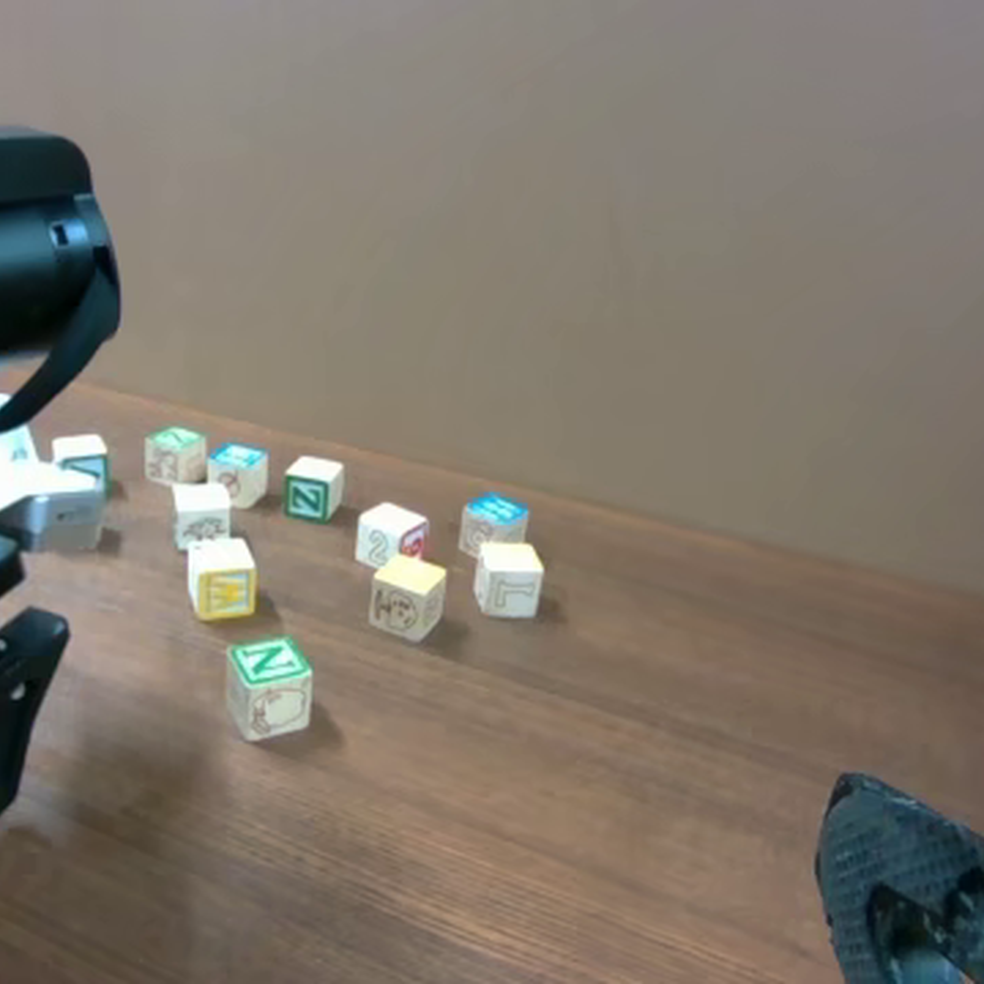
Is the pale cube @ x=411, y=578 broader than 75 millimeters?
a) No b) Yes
a
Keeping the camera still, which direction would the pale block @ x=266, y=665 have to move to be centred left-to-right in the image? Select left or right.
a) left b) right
b
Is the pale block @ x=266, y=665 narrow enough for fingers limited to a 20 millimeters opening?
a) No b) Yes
a
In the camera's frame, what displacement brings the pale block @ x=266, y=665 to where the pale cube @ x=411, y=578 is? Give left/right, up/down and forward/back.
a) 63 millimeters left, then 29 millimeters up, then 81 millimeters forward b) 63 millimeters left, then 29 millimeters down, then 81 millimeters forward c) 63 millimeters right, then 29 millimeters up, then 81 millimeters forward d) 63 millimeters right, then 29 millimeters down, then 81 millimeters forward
c
